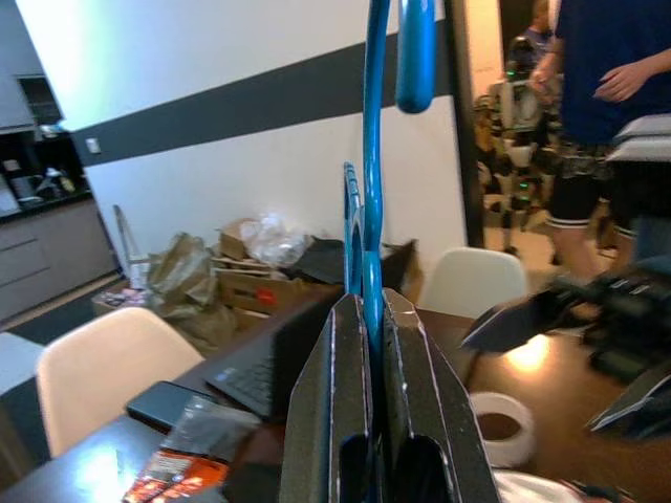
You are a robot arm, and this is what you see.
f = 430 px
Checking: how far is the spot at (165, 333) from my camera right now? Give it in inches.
Roughly 41.5 in from the viewpoint.

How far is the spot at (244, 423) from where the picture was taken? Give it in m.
About 0.615 m.

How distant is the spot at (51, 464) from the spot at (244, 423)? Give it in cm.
My estimate is 30.0 cm.

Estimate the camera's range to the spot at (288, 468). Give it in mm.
Close to 65 mm.

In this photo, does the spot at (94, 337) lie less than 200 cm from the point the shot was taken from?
yes

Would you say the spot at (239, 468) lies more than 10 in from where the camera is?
yes

